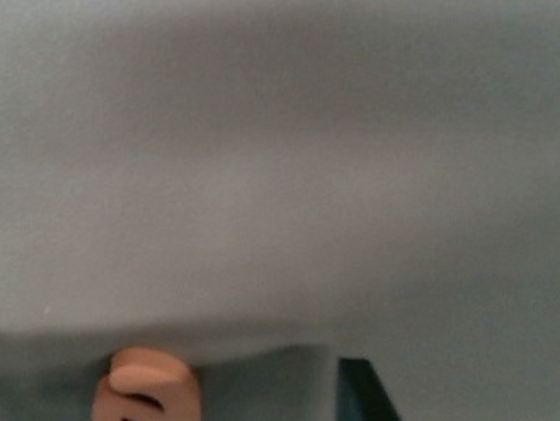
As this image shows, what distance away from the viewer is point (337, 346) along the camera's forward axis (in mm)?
162

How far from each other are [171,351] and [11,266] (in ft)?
0.140

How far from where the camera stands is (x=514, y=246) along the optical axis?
0.520 feet

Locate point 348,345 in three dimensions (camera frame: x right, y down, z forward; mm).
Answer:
(15, 31, 163)

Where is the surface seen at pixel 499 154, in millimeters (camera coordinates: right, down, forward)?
(48, -13, 151)

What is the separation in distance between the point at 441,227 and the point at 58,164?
8.7 centimetres

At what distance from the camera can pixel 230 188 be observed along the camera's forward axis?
0.147 meters

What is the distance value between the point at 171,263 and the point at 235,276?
0.60 inches

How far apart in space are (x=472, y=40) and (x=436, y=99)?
0.014 metres

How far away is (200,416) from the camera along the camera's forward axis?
157 mm

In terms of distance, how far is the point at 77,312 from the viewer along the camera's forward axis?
0.153m

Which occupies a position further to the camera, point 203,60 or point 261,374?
point 261,374

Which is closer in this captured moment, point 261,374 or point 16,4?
point 16,4

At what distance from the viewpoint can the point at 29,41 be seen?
5.19 inches

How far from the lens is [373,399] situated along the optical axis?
5.34 inches

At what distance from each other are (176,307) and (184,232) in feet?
0.061

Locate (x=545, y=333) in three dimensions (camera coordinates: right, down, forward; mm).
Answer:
(62, 28, 167)

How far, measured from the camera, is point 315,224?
152 millimetres

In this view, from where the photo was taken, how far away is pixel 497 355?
0.167 meters

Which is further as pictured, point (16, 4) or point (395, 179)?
point (395, 179)

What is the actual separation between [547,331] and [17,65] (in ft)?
0.446
